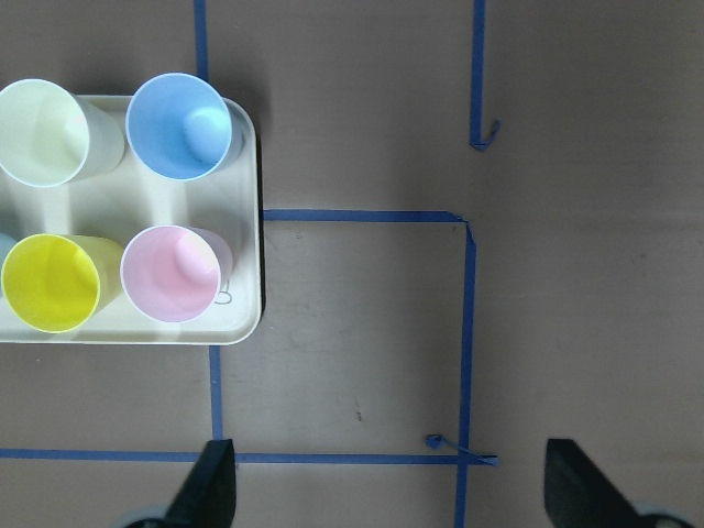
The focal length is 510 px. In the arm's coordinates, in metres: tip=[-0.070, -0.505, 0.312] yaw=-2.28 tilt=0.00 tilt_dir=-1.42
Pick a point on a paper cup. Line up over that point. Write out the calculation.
Paper cup: pixel (59, 277)
Where the gripper would land: (369, 290)
Gap right in the image ≈ -0.269 m
Gap up in the image ≈ 0.022 m
Image right, in the arm's axes = (cos(yaw), sin(yaw)) = (cos(-2.28), sin(-2.28)) = (-0.651, -0.759)
Image up, in the arm's axes = (-sin(yaw), cos(yaw)) = (0.759, -0.651)
Move = gap right * image right + gap up * image up = -0.269 * (-0.651, -0.759) + 0.022 * (0.759, -0.651) = (0.192, 0.190) m
Goal = tip + move = (-0.070, -0.505) + (0.192, 0.190) = (0.122, -0.315) m
Length of the move = sqrt(0.192^2 + 0.190^2) = 0.270 m
Lined up already (within 0.02 m)? 0.270 >= 0.02, so no
